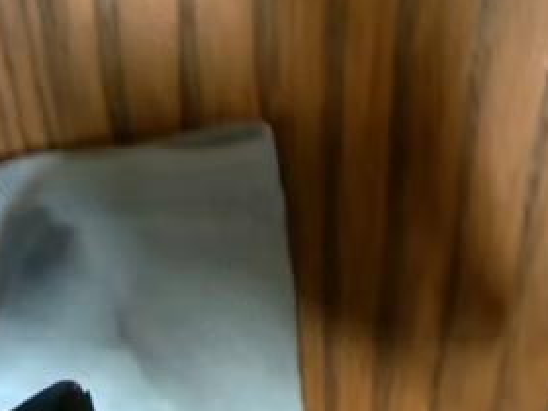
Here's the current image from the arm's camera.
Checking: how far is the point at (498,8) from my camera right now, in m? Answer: 0.079 m
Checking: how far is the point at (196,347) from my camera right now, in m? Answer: 0.111 m
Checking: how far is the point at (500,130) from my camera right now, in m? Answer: 0.087 m
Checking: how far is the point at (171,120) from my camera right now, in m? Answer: 0.092 m
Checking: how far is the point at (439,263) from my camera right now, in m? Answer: 0.100 m
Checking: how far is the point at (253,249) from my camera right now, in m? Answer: 0.100 m
